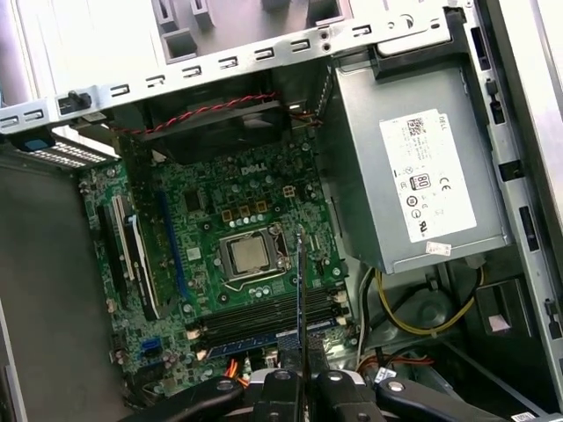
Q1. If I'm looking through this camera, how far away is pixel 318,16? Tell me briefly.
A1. 35.6 centimetres.

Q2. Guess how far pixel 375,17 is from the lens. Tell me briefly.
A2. Looks like 20.6 centimetres.

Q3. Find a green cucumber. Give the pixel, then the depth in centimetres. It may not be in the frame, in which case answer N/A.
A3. N/A

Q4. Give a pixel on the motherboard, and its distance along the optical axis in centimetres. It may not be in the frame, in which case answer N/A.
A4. 256,193, 35.9 centimetres

